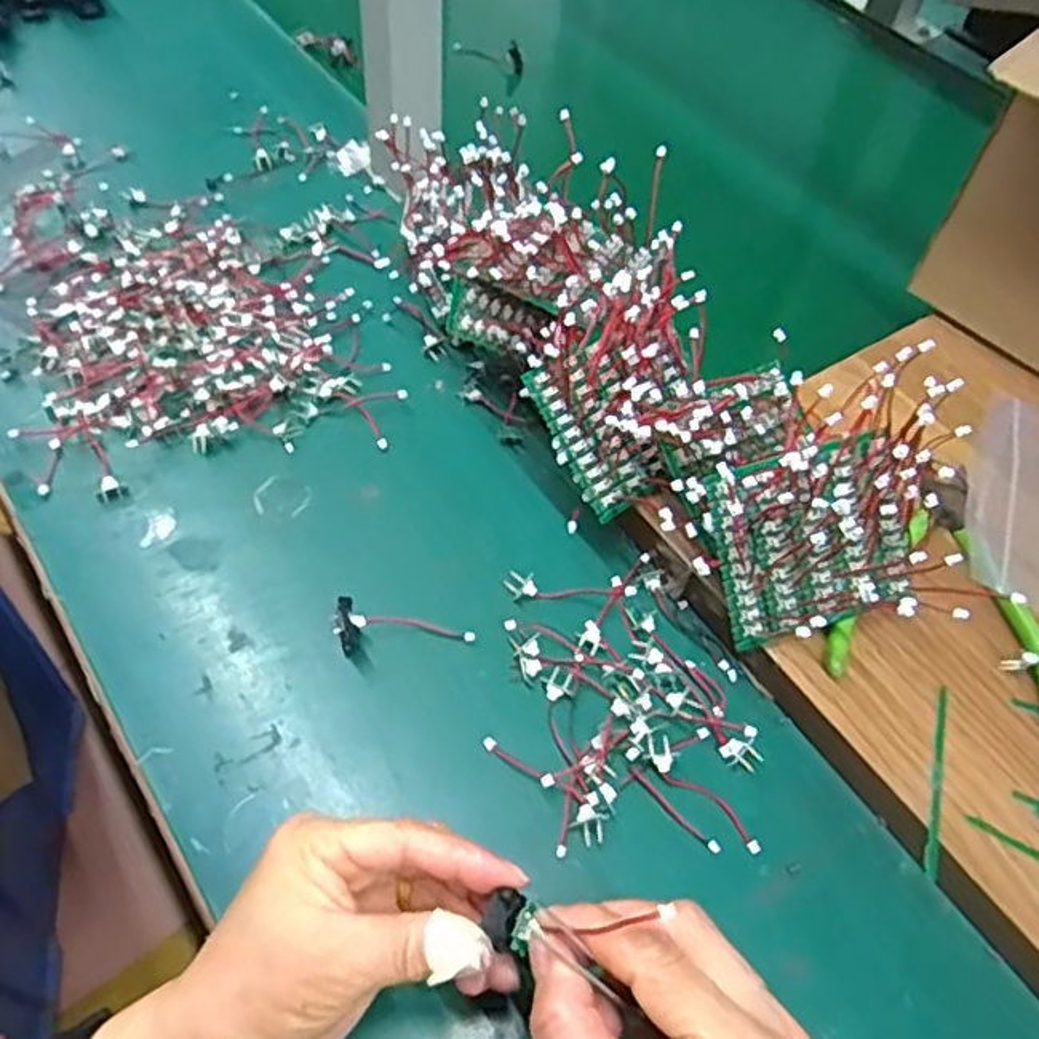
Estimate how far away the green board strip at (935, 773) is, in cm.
37.6
